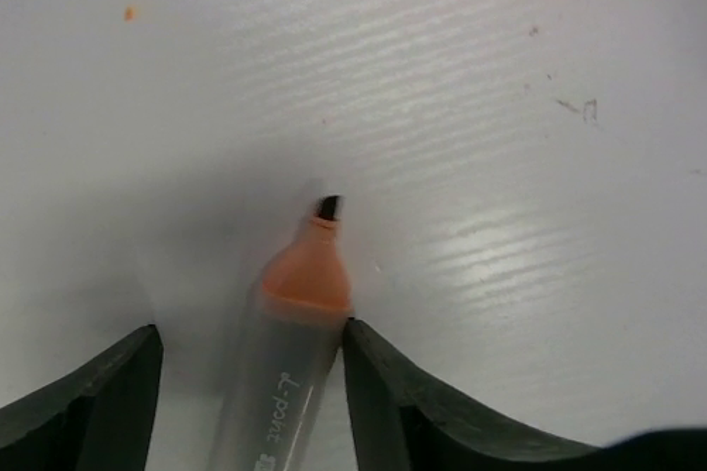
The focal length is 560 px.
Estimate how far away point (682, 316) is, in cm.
15.0
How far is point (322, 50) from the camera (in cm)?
12.8
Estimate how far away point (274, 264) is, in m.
0.144
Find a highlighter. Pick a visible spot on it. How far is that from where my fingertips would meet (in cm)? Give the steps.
Where the fingertips would meet: pixel (251, 337), depth ≈ 14.9 cm
Highlighter: pixel (301, 309), depth ≈ 14.2 cm
Ahead = object depth - fingertip depth = 14.2 - 14.9 = -0.7 cm
Right of the fingertips ≈ 1.3 cm
Down from the fingertips ≈ -0.8 cm
Total distance = √(ahead² + right² + down²) = √((-0.7)² + 1.3² + (-0.8)²) = 1.7 cm
